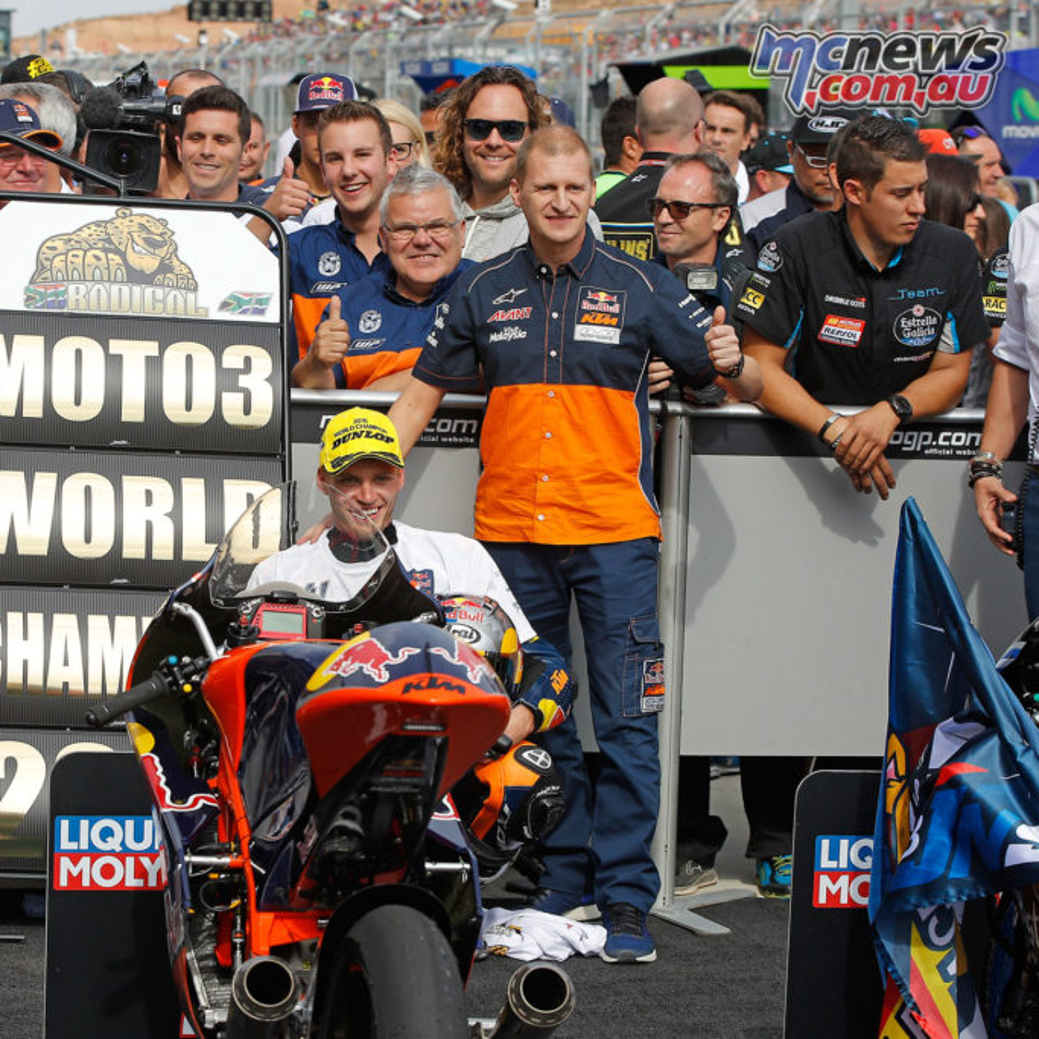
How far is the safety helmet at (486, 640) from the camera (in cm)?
850.8
